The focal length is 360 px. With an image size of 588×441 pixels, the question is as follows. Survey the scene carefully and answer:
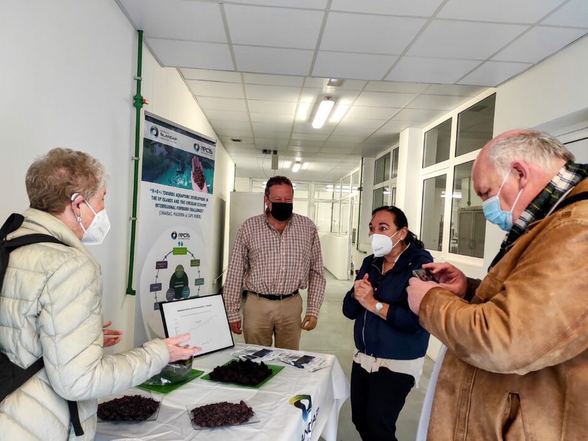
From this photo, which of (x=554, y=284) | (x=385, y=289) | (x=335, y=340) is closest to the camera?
(x=554, y=284)

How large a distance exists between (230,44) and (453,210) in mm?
3284

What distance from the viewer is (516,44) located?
2.60m

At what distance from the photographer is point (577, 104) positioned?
248cm

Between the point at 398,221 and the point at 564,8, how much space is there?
1.63 m

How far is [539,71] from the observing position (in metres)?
2.88

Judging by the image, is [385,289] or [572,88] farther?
[572,88]

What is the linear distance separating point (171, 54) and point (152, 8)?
632 millimetres

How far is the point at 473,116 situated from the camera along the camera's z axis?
13.7 ft

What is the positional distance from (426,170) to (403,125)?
2.46 ft

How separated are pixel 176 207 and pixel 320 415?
1.65 meters

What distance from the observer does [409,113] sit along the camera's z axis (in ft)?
15.1

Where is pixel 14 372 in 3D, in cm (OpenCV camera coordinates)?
(-63, 34, 80)

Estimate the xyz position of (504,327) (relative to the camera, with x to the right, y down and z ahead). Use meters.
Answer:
(0.47, 0.24, 0.79)

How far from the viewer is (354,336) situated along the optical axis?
1951 millimetres

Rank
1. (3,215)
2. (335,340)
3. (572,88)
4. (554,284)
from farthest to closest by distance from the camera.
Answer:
1. (335,340)
2. (572,88)
3. (3,215)
4. (554,284)

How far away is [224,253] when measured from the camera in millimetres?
7390

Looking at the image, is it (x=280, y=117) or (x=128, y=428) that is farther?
(x=280, y=117)

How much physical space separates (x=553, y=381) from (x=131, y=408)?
1.21 meters

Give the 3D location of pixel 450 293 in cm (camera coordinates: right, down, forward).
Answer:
(44, 20, 100)

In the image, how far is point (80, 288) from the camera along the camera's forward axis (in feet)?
2.79

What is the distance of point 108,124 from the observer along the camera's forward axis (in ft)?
6.92

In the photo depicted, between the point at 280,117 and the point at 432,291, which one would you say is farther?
the point at 280,117
